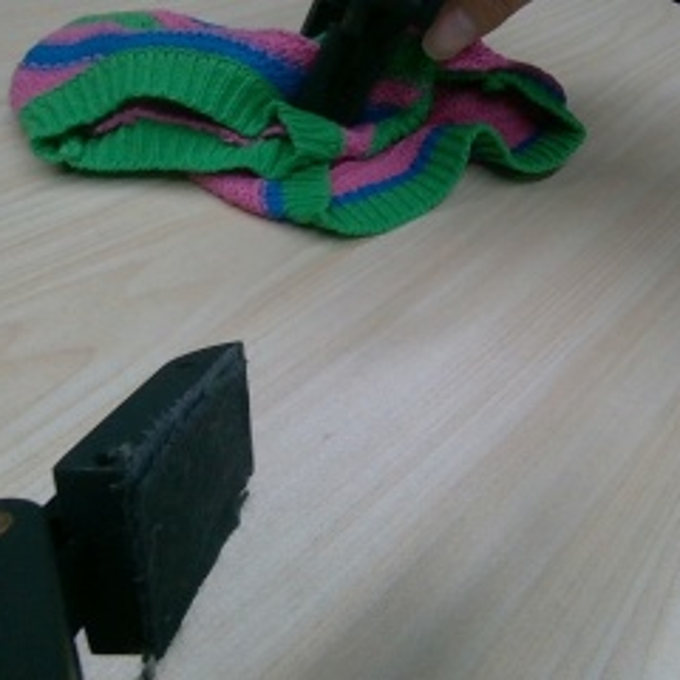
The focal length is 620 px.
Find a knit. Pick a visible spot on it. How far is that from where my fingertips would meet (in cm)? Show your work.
Where the fingertips would meet: at (480, 381), depth: about 11.4 cm
Knit: at (151, 92), depth: about 21.9 cm
Ahead = object depth - fingertip depth = 21.9 - 11.4 = 10.5 cm
Right of the fingertips: about -10.8 cm
Down from the fingertips: about -9.6 cm
Total distance = sqrt(ahead^2 + right^2 + down^2) = sqrt(10.5^2 + (-10.8)^2 + (-9.6)^2) = 17.9 cm
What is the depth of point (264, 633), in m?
0.135
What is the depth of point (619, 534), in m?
0.163
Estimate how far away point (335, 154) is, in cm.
23.2
